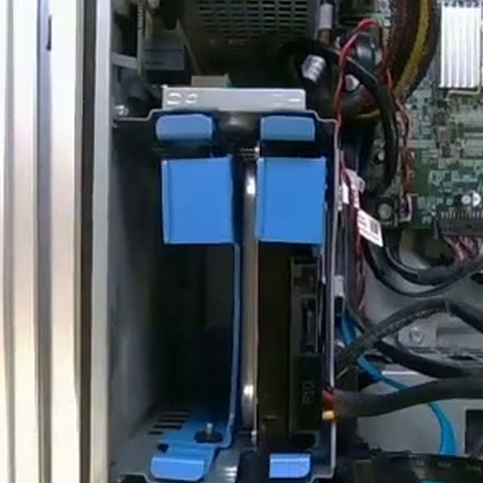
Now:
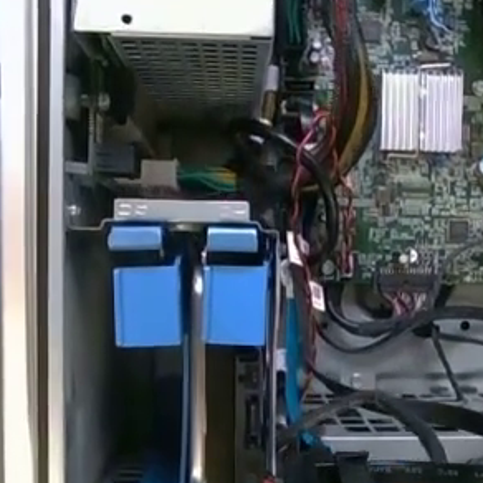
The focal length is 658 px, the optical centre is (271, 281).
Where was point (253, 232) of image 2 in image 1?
[310, 120]
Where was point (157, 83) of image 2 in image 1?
out of view
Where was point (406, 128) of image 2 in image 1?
[466, 64]
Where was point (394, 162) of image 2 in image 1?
[455, 101]
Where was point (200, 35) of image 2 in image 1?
out of view
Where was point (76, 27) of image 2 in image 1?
out of view
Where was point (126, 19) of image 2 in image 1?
out of view
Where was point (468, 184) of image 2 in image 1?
out of view
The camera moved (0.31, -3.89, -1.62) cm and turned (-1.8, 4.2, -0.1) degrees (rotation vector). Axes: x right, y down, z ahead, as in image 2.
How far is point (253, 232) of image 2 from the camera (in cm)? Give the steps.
Same point in image 1: (310, 120)
Lens distortion: small
With the camera's turn undone = (310, 120) rotated by (1.8, -4.2, 0.1) degrees = (262, 98)
Disparity in y = 98 - 232 = -134 px
Pixels from centre = 98 - 281 = -183 px
Depth = (focal length * move down - pixels from centre * move ahead) / disparity = (658 * (-3.89) - (-183) * (-1.62)) / (-134) = (-2559.62 - 296.46) / (-134) = -2856.08 / (-134) = 21.3 cm
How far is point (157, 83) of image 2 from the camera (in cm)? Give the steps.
Same point in image 1: out of view, so can't triangulate
Depth: about 26.1 cm
